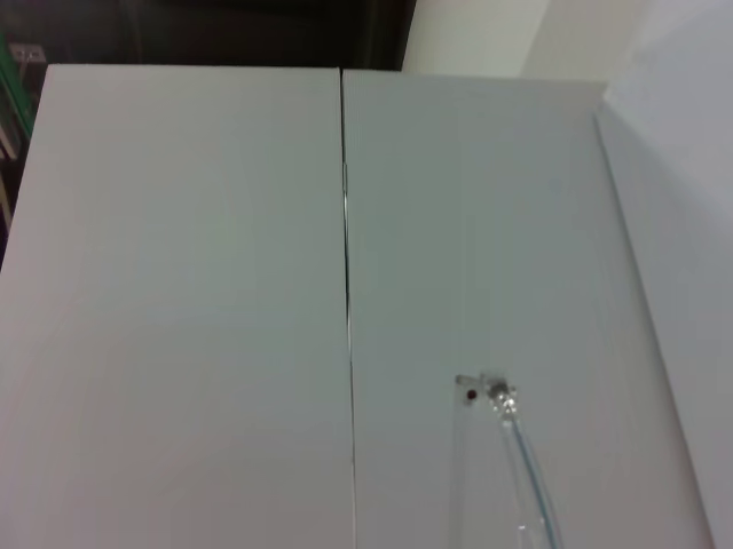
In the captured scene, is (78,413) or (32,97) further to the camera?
(32,97)

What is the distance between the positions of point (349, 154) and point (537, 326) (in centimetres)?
30.5

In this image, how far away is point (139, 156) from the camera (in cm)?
83.7

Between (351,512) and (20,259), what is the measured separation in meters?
0.46

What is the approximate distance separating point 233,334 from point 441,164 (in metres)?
0.33

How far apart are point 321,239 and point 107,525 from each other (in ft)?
1.21

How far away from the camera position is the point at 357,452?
714mm

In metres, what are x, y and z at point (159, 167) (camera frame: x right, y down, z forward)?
(-0.256, -0.130, 0.832)

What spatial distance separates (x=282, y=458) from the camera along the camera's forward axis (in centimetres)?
71.0

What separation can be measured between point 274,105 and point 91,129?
222mm

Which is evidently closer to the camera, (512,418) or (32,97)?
(512,418)

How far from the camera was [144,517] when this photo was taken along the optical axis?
683 millimetres

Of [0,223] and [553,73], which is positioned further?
[0,223]

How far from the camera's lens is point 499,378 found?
750mm

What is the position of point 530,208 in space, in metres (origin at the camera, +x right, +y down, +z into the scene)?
(0.189, -0.081, 0.837)

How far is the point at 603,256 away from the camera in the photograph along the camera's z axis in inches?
32.08

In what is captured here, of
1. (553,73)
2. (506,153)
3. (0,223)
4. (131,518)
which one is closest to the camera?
(131,518)

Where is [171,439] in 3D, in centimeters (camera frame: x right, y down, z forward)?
(-20.7, 16.8, 71.4)

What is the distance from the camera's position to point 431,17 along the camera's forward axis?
259.8cm

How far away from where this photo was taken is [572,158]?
0.87 m

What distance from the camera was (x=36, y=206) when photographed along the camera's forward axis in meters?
0.81

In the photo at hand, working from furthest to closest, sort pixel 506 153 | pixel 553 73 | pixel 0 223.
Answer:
pixel 0 223, pixel 553 73, pixel 506 153

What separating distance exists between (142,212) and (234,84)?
0.678 ft
